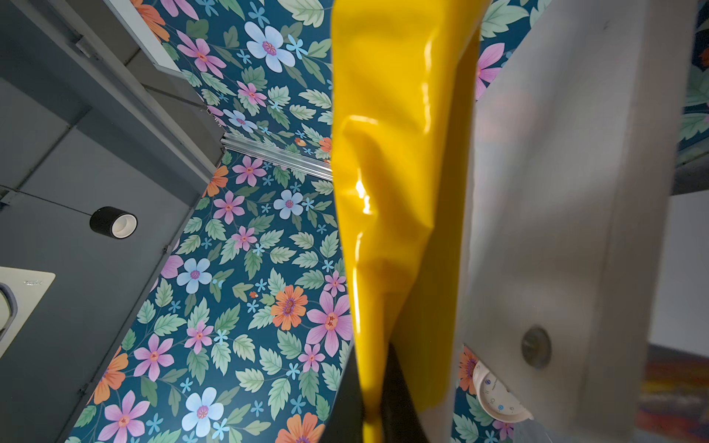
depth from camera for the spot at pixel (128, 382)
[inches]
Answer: 22.8 in.
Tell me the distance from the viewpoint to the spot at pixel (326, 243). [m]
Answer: 0.718 m.
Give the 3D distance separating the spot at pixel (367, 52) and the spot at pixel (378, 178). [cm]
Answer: 2.9 cm.
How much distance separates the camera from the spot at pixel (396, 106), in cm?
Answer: 6.1 cm.
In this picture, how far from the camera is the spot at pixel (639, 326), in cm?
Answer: 6.8 cm.
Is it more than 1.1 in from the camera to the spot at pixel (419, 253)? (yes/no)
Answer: Yes.
